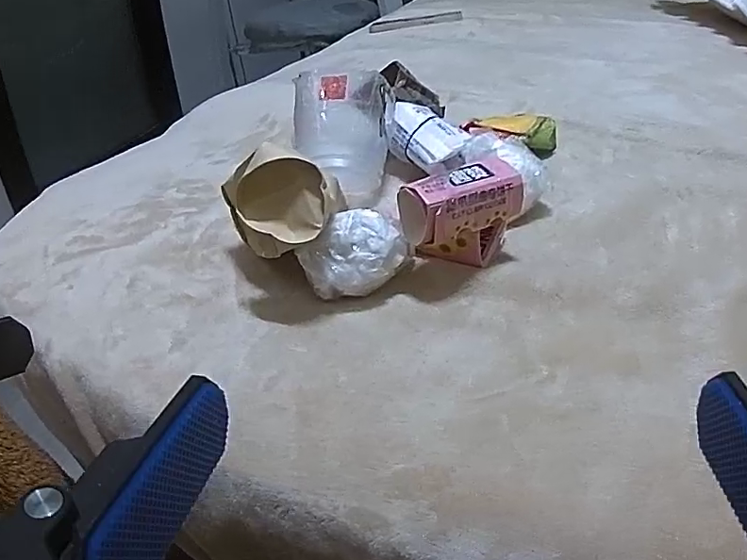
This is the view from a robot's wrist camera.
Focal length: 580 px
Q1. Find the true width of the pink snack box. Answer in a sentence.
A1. For the pink snack box, the width is 2.7 in.

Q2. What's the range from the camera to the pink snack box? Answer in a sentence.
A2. Seen from the camera, the pink snack box lies at a depth of 11.4 in.

